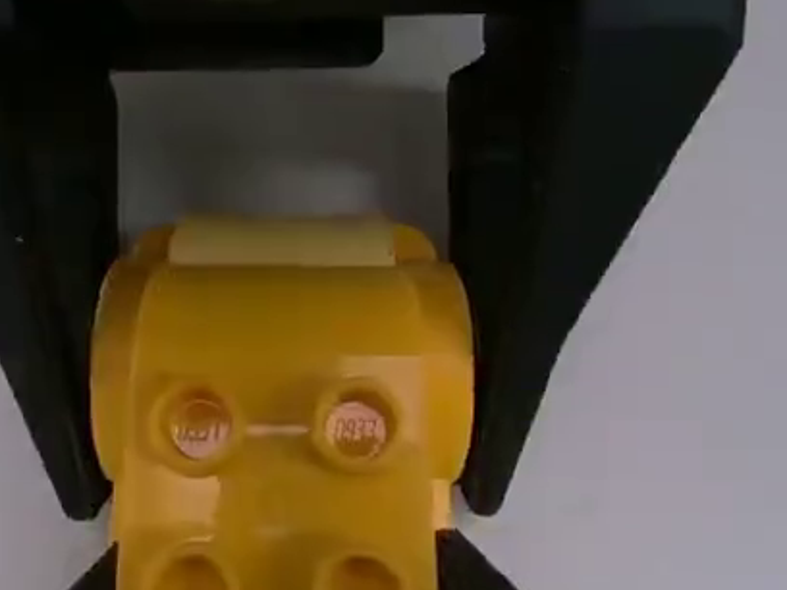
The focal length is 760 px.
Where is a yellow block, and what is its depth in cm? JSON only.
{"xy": [280, 392], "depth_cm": 8.2}
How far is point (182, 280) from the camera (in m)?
0.091
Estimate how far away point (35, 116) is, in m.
0.094
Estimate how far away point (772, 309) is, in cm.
14.5
